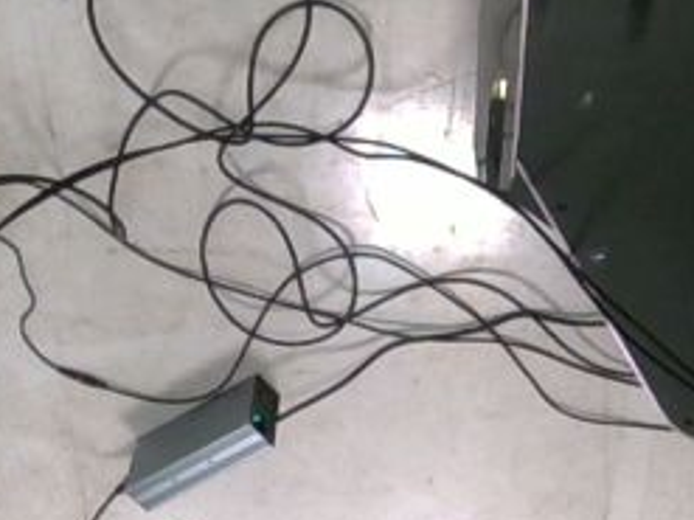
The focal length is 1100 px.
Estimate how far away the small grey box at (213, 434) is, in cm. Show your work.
Physical size ≈ 21.7 cm
Edges: (127, 480), (276, 402)
Size in pixels = √((276 − 127)² + (480 − 402)²) = 168 px
Depth = focal length × physical size ÷ size in pixels = 1100 × 21.7 ÷ 168 = 142.1 cm
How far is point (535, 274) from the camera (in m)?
1.316
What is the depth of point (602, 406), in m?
1.441
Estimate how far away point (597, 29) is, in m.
0.853
